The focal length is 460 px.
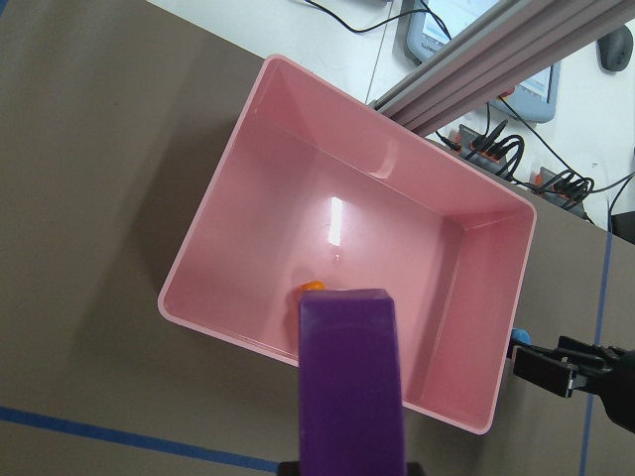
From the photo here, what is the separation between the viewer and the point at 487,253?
0.529 metres

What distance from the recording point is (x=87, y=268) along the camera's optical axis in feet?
1.338

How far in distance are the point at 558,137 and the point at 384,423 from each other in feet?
2.804

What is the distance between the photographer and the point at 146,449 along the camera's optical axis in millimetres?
405

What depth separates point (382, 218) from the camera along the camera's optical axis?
533 millimetres

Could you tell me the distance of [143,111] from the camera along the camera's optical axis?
447 mm

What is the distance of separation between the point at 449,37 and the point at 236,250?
50.7cm

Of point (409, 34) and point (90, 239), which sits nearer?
point (90, 239)

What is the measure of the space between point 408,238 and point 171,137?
0.931 ft

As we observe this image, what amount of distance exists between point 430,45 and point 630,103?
20.56 inches

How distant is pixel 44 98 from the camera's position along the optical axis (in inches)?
16.30

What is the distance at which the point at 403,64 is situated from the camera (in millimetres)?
720

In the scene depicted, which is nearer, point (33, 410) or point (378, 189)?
point (33, 410)

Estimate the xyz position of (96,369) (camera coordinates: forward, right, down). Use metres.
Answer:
(0.399, -0.192, 0.112)

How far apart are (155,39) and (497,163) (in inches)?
20.62

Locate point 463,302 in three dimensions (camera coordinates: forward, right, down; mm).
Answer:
(528, 167, 71)

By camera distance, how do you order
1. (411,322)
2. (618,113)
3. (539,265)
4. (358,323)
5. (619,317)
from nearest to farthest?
(358,323)
(411,322)
(539,265)
(619,317)
(618,113)

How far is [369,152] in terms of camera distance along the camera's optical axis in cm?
49.4

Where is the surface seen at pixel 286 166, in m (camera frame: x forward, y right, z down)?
(0.495, -0.034, -0.080)

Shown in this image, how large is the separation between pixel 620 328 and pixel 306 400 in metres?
0.703

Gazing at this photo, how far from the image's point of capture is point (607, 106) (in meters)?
0.906

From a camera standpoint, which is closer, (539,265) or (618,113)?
(539,265)

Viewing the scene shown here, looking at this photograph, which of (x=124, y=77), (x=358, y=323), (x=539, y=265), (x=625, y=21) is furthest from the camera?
(x=539, y=265)
